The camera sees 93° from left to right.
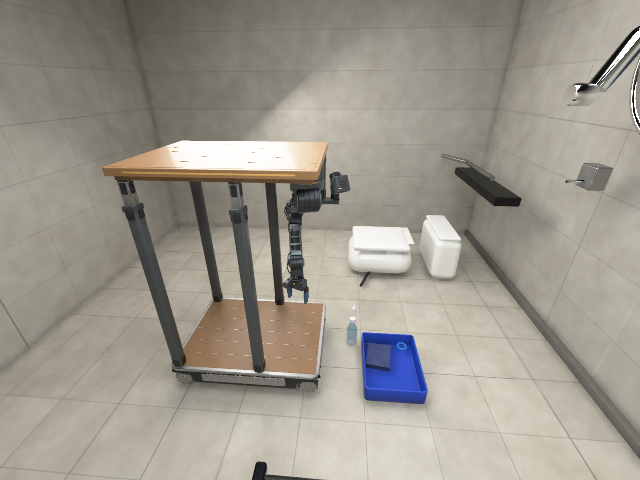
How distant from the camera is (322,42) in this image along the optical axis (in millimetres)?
2495

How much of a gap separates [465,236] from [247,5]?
2.861m

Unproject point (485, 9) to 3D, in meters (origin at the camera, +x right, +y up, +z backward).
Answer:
(1.266, 1.763, -2.314)

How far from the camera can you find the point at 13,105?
66.25 inches

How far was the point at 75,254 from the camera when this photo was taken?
6.908ft

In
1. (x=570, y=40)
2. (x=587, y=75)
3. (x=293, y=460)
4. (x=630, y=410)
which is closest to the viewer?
(x=293, y=460)

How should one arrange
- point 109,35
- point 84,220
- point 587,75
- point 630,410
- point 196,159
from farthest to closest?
1. point 109,35
2. point 84,220
3. point 587,75
4. point 630,410
5. point 196,159

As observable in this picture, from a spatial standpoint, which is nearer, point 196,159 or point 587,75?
point 196,159

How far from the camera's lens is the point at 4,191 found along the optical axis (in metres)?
1.652

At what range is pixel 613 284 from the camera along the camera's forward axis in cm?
144.9

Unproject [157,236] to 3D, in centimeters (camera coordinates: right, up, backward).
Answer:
(-162.9, 3.5, -303.3)

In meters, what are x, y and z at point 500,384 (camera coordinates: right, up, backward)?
(0.940, -0.753, -1.575)

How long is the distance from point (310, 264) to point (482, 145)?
1900mm

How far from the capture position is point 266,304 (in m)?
1.940

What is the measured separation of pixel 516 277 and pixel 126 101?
3424 mm

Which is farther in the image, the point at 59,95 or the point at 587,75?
the point at 59,95

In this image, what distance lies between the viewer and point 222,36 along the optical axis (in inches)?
99.71

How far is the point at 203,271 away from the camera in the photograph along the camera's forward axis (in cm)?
254.7

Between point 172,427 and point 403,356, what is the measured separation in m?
1.220

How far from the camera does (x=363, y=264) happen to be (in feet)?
7.902

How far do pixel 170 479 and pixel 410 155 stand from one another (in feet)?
9.188

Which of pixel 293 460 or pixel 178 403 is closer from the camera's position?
pixel 293 460

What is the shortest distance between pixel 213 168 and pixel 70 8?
2.068 metres
